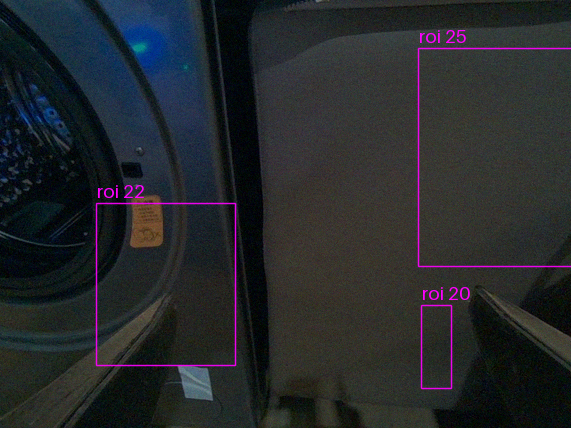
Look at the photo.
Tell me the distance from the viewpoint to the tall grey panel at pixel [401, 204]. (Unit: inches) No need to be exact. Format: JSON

{"value_in": 14}

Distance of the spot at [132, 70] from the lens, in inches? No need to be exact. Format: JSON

{"value_in": 11}

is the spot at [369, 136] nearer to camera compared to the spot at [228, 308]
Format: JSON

{"value": true}

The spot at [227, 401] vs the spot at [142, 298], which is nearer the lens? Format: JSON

{"value": "spot at [142, 298]"}

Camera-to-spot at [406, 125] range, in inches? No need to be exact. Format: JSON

{"value_in": 12}

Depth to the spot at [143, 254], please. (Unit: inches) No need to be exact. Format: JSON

{"value_in": 15}

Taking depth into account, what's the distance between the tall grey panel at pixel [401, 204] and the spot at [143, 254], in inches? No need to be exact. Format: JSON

{"value_in": 11}

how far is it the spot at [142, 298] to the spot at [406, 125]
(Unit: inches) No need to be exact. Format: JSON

{"value_in": 14}

